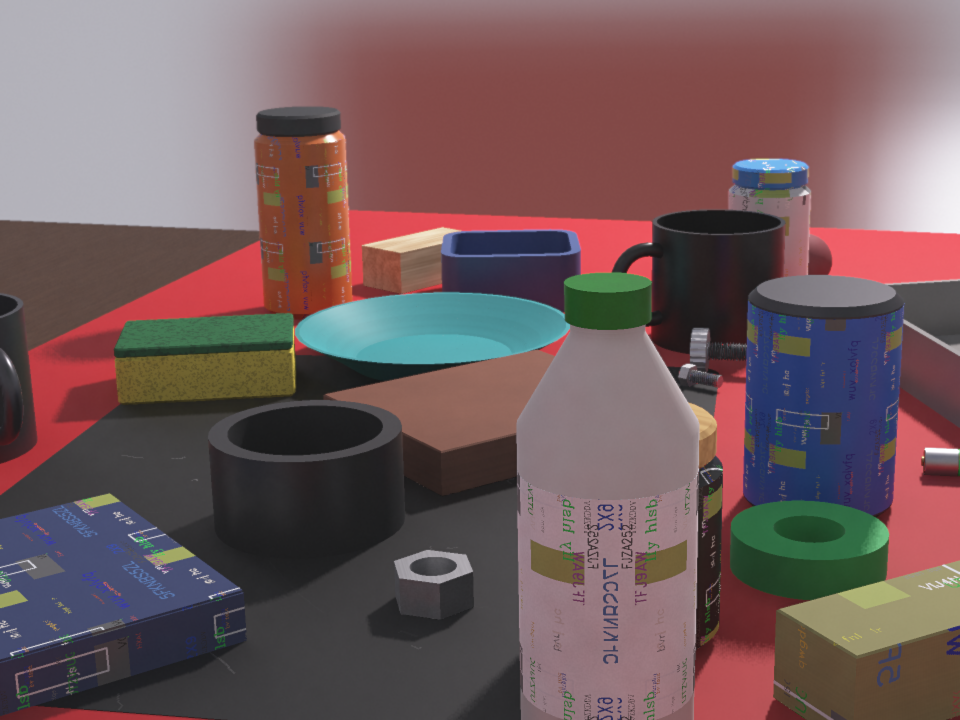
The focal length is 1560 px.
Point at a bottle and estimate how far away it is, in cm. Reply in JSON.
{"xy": [607, 519], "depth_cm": 52.5}
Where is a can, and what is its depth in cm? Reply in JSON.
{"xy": [822, 391], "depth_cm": 73.3}
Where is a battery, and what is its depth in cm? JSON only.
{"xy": [941, 462], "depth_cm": 81.2}
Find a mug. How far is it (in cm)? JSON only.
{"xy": [707, 272], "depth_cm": 102.9}
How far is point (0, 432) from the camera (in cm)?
83.9
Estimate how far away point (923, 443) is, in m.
0.868
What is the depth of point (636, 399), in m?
0.524
